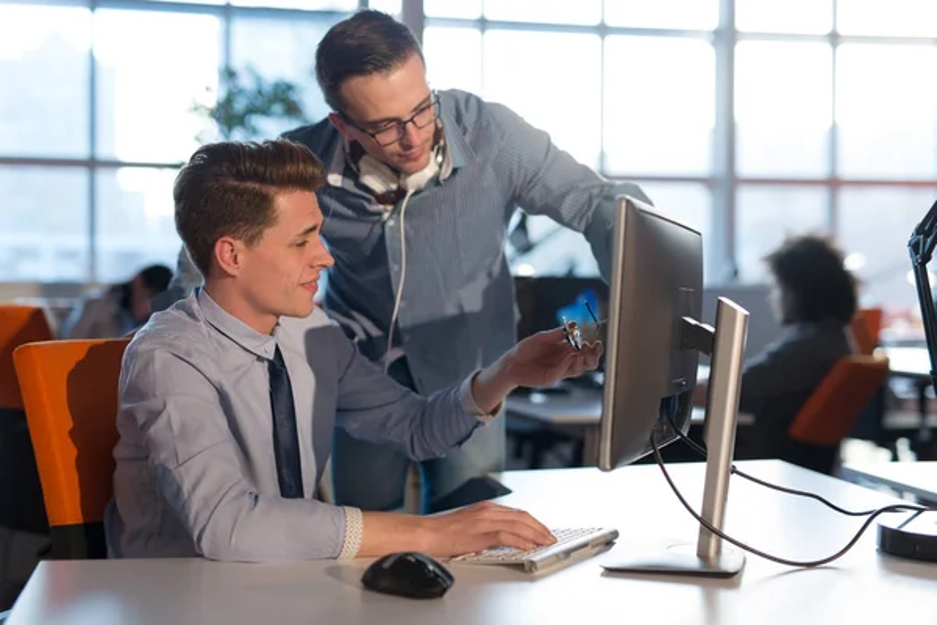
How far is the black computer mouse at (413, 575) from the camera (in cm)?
117.4
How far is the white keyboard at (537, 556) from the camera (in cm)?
133.9
